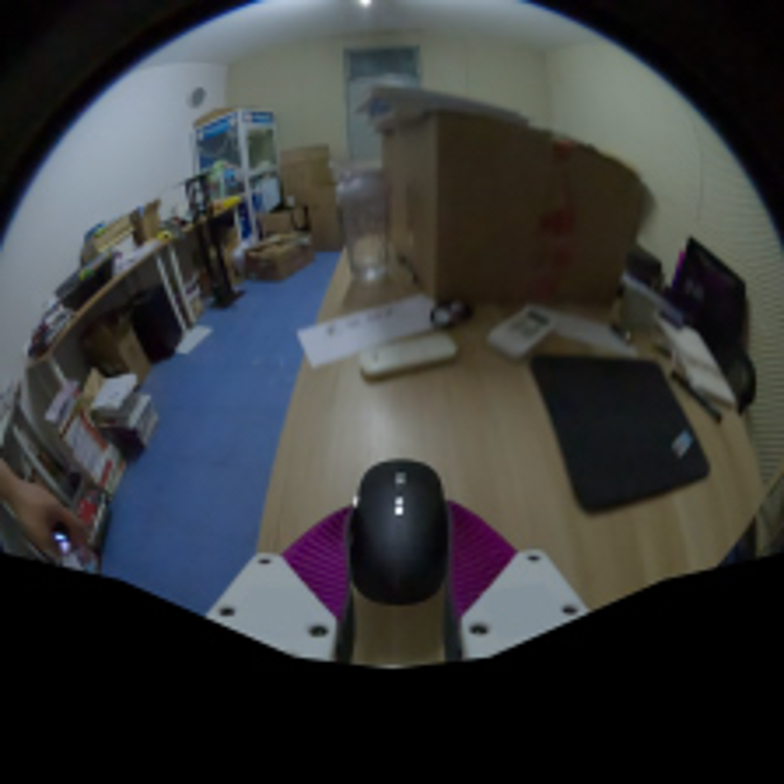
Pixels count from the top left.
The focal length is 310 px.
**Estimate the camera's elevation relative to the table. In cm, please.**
about 23.5 centimetres

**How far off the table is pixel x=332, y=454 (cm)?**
about 0.0 centimetres

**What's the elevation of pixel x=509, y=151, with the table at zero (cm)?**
about 26.0 centimetres

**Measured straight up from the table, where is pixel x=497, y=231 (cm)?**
about 13.1 centimetres

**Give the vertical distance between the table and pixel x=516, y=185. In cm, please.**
about 20.8 centimetres

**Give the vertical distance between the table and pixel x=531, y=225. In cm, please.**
about 14.7 centimetres

